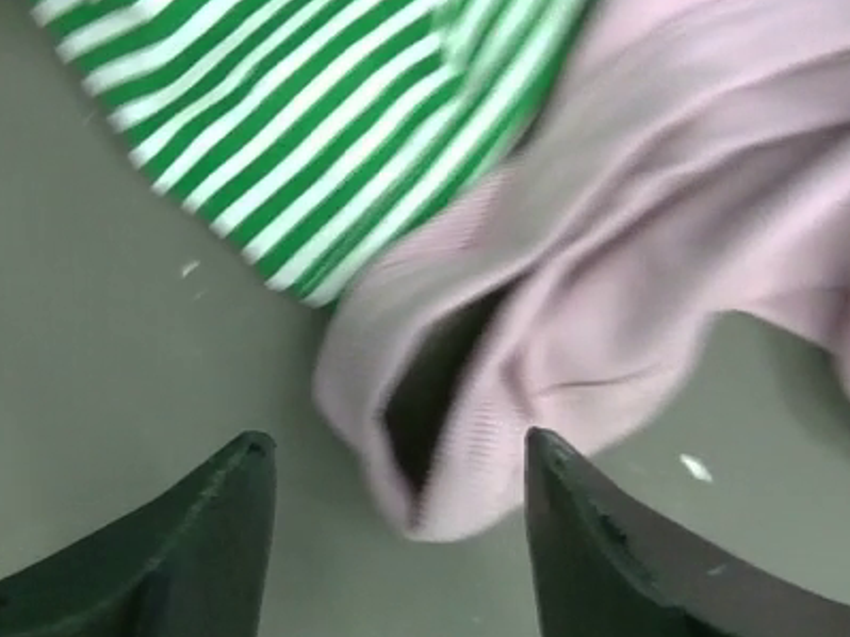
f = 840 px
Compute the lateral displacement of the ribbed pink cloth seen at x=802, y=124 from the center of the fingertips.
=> 10.3 centimeters to the right
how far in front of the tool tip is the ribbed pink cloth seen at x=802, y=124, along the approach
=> approx. 9.9 centimeters
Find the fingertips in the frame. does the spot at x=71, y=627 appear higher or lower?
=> lower
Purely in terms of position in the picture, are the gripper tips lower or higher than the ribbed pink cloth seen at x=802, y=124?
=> lower
